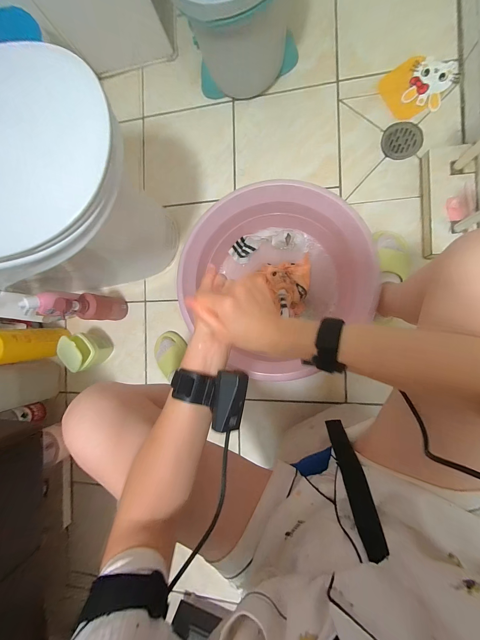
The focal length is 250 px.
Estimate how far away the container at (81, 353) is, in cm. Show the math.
Opposite edges: (56, 357), (113, 344)
Real size ~ 18.2 cm
Apparent size = sqrt((113 - 56)**2 + (357 - 344)**2) = 58 px
Distance = focal length * real size / apparent size = 250 * 18.2 / 58 = 78.4 cm
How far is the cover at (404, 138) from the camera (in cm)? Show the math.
Opposite edges: (380, 140), (423, 140)
Real size ~ 12.1 cm
Apparent size = 423 - 380 = 43 px
Distance = focal length * real size / apparent size = 250 * 12.1 / 43 = 70.3 cm
